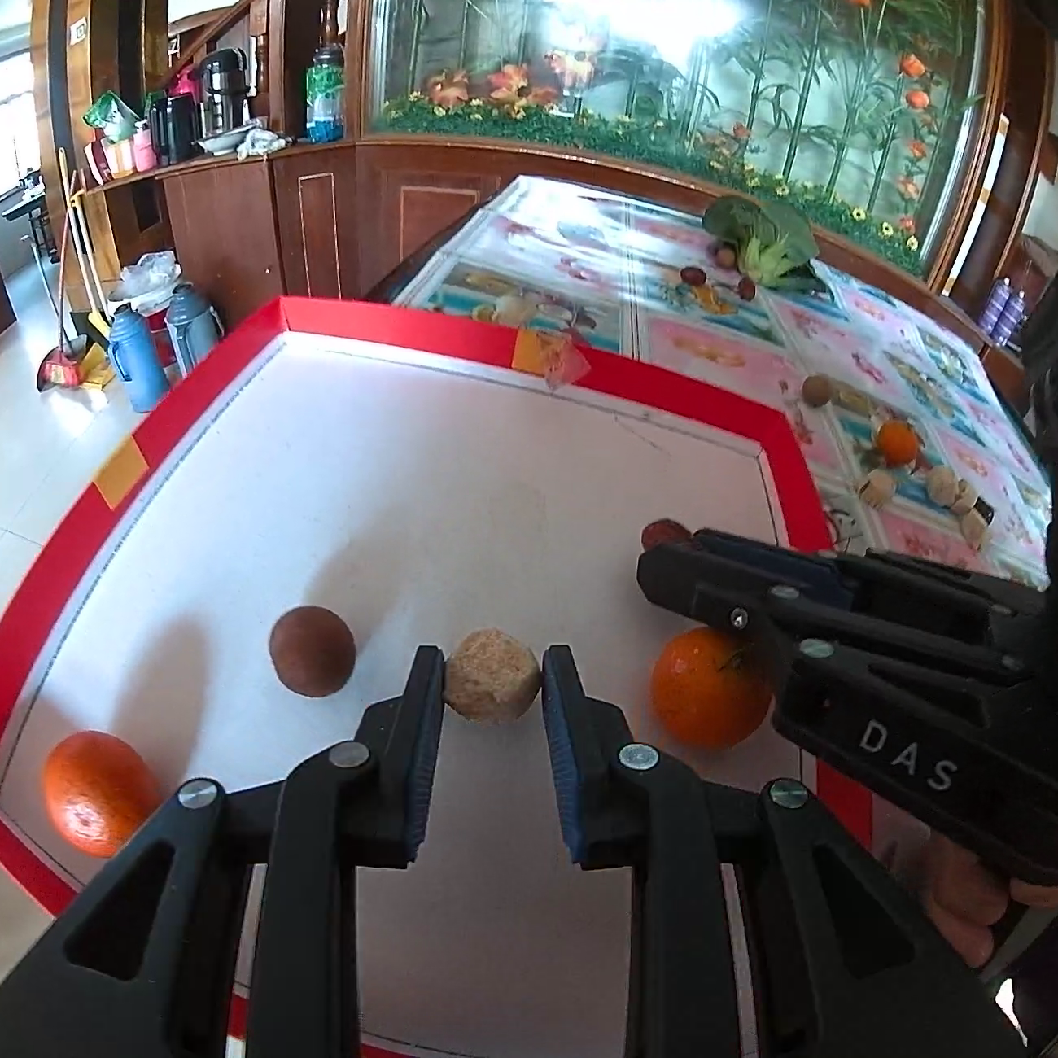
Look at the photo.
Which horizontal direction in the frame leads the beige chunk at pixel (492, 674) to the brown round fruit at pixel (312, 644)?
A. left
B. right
A. left
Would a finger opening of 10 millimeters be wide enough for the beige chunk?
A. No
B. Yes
A. No
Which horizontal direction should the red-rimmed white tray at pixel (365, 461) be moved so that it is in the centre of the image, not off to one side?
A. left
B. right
B. right
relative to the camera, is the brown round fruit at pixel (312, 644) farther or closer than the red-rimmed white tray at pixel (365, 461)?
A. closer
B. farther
A. closer
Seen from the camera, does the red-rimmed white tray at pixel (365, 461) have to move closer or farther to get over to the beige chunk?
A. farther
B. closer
B. closer
